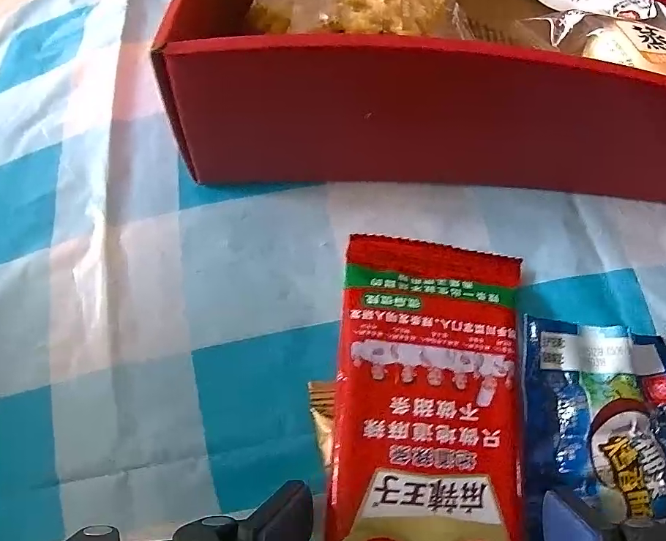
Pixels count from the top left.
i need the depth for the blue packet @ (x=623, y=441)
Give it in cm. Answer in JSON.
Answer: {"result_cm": 14.6}
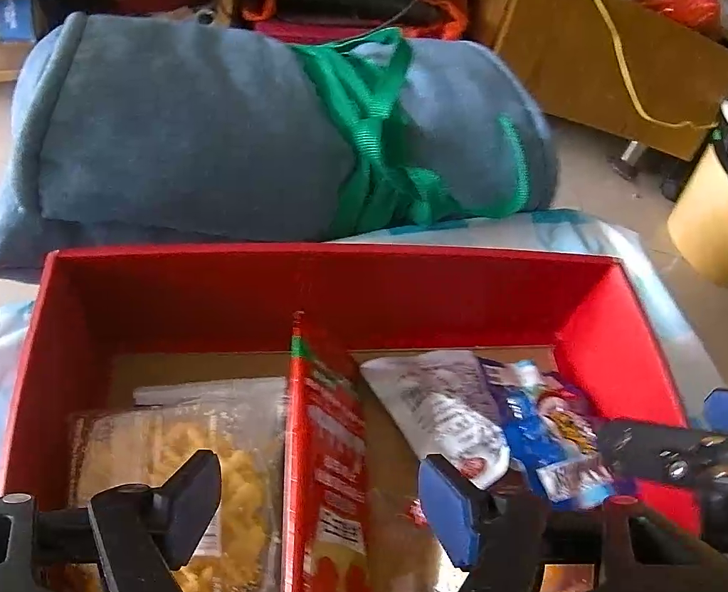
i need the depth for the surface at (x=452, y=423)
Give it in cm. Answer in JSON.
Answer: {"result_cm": 23.3}
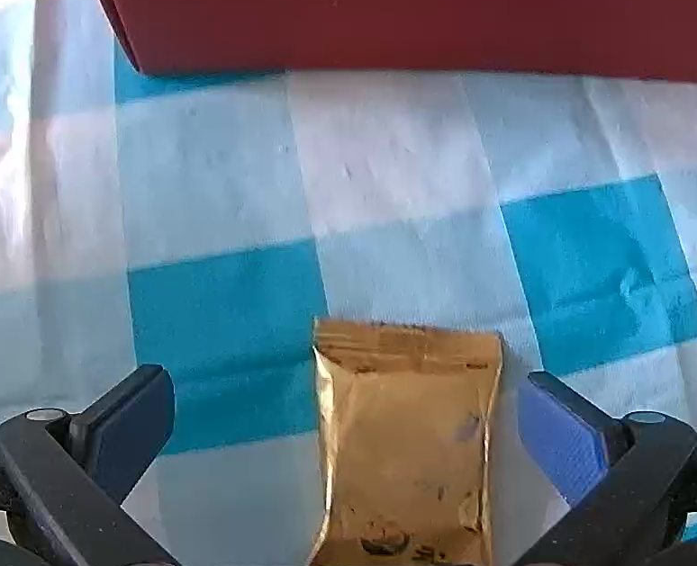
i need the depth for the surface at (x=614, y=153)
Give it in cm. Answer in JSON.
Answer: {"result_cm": 20.1}
